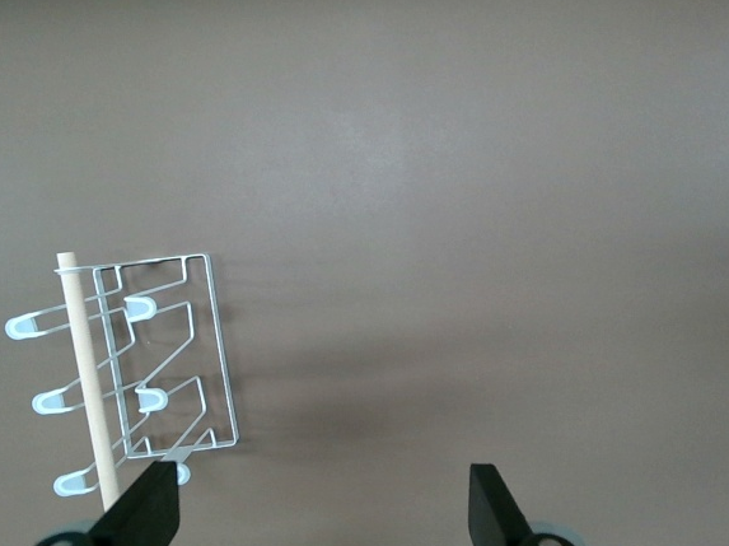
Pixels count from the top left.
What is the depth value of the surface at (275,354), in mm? 568 millimetres
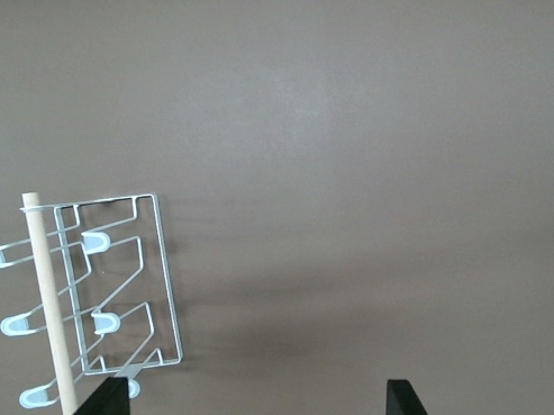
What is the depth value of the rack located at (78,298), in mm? 576 millimetres
